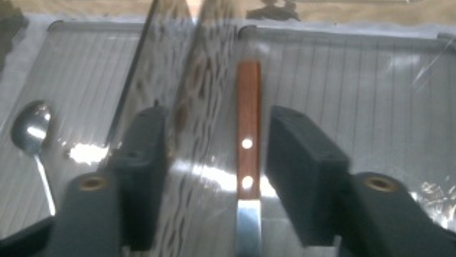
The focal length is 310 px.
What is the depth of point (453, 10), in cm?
19.1
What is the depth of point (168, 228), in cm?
16.7
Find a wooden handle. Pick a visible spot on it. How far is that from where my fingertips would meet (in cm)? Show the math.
Where the fingertips would meet: at (213, 128), depth: about 11.2 cm
Wooden handle: at (248, 67), depth: about 22.9 cm
Forward = object depth - fingertip depth = 22.9 - 11.2 = 11.7 cm
Right of the fingertips: about 3.5 cm
Down from the fingertips: about -3.7 cm
Straight-line distance = sqrt(forward^2 + right^2 + down^2) = sqrt(11.7^2 + 3.5^2 + (-3.7)^2) = 12.8 cm
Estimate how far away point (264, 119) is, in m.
0.219
